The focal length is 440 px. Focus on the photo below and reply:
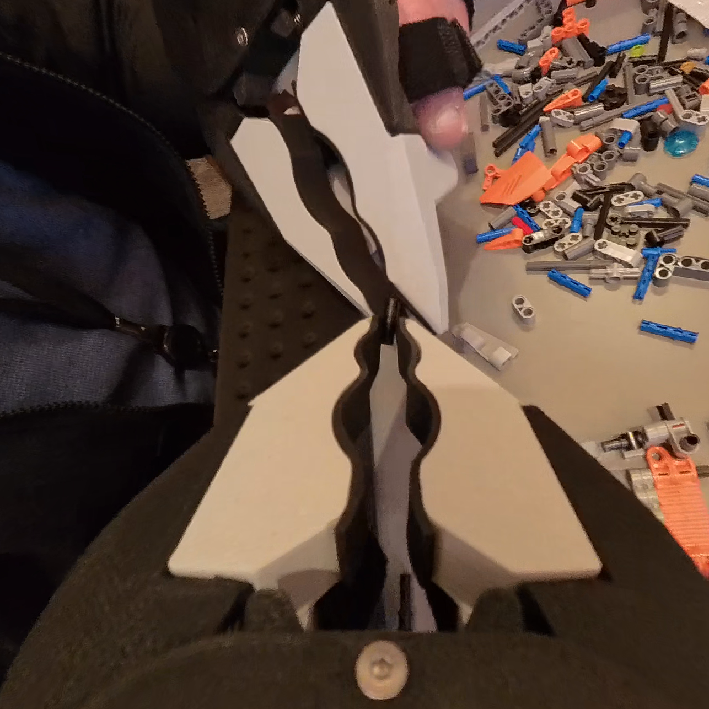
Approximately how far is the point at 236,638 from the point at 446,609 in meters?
0.176

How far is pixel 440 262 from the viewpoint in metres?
0.149

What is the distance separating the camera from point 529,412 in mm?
91

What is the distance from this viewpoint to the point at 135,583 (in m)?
0.063

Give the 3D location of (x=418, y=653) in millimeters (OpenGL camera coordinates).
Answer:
(8, -34, -50)

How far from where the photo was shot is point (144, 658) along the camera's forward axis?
0.181ft

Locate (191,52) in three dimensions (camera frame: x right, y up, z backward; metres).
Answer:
(-0.056, 0.106, -0.165)

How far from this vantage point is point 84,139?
0.311 metres

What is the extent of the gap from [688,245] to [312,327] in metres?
0.206

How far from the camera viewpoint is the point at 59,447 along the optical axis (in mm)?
225

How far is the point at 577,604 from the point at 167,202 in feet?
1.266

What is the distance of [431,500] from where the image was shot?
0.238ft

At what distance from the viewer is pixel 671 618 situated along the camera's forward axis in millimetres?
54

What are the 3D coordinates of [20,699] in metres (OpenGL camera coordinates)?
(-0.037, -0.039, -0.052)

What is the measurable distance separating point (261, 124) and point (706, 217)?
8.65 inches

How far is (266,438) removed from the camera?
3.43 inches
